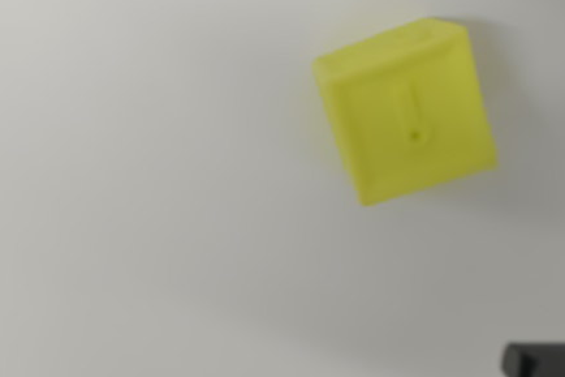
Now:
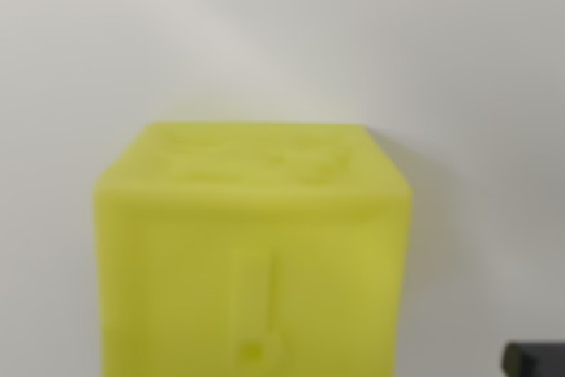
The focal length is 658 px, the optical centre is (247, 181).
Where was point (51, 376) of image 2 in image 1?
[302, 220]
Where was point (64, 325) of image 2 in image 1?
[300, 188]
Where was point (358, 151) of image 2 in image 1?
[432, 27]
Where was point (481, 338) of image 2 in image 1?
[538, 114]
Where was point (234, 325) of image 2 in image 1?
[403, 126]
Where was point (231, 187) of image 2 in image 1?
[380, 60]
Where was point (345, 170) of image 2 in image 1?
[430, 35]
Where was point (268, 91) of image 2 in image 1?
[371, 17]
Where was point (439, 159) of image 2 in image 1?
[478, 19]
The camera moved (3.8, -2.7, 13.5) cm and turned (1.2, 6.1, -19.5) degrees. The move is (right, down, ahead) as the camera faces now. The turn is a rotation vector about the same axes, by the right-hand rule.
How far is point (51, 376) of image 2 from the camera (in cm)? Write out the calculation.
Same point in image 1: (302, 220)
Lens distortion: small
With the camera's turn undone = (302, 220) rotated by (-1.2, -6.1, 19.5) degrees = (215, 238)
Disparity in x = 215 − 51 = 164 px
Pixels from centre = 215 − 247 = -32 px
Depth = (focal length × move right − pixels from centre × move ahead) / disparity = (658 × 3.8 − (-32) × 13.5) / 164 = (2500.4 − (-432)) / 164 = 2932.4 / 164 = 17.9 cm
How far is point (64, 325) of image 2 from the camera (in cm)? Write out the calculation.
Same point in image 1: (300, 188)
Lens distortion: small
With the camera's turn undone = (300, 188) rotated by (-1.2, -6.1, 19.5) degrees = (223, 207)
Disparity in x = 223 − 64 = 159 px
Pixels from centre = 223 − 247 = -24 px
Depth = (focal length × move right − pixels from centre × move ahead) / disparity = (658 × 3.8 − (-24) × 13.5) / 159 = (2500.4 − (-324)) / 159 = 2824.4 / 159 = 17.8 cm
